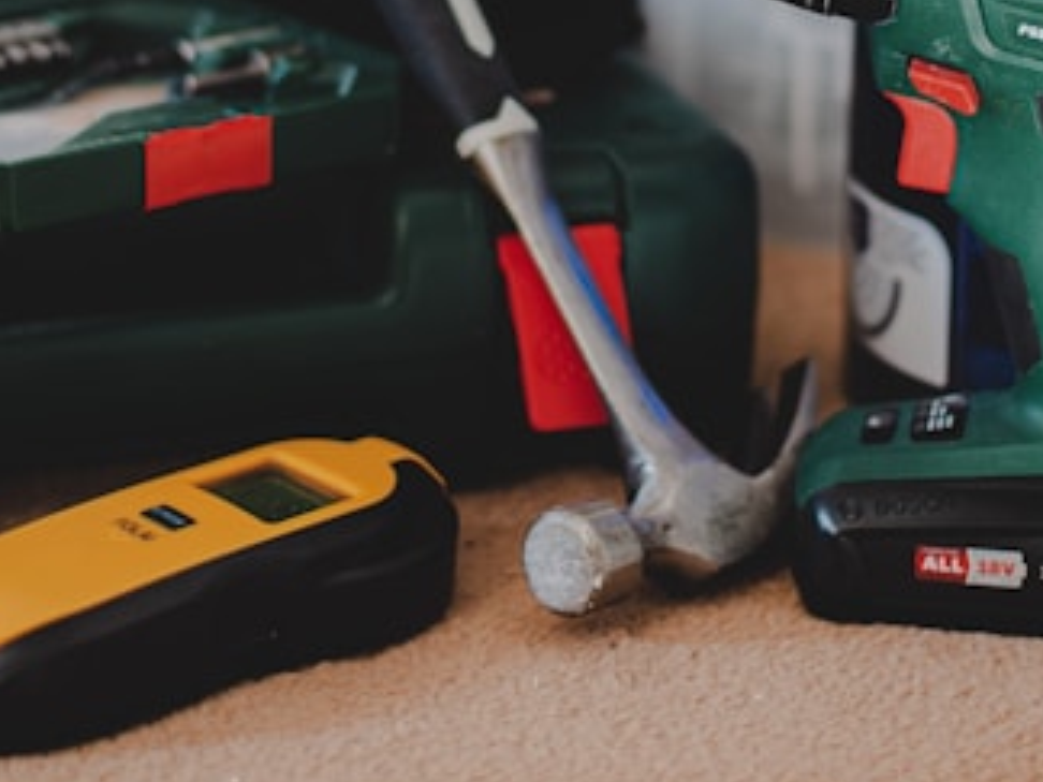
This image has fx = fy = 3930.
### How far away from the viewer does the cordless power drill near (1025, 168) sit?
Around 104.5 cm.

